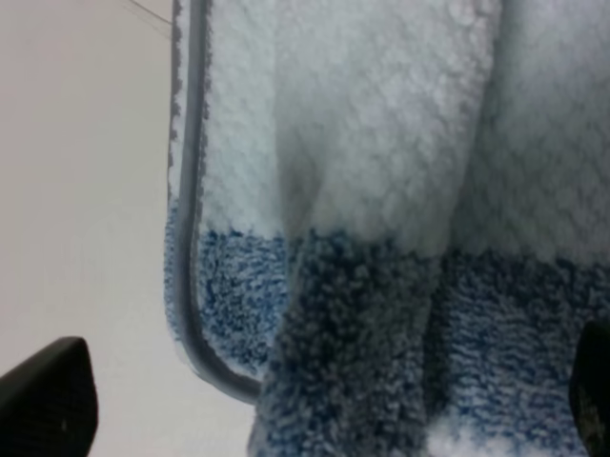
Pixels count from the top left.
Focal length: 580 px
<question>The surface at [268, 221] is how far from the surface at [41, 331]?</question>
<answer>5.1 inches</answer>
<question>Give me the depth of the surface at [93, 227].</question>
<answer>8.7 inches</answer>
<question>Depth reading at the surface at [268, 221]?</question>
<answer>6.3 inches</answer>
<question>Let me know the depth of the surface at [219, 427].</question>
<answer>8.4 inches</answer>
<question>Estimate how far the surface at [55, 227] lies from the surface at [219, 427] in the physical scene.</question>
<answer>3.9 inches</answer>
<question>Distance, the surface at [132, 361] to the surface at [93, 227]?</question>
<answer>2.1 inches</answer>
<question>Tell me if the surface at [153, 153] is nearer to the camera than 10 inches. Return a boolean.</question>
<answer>true</answer>
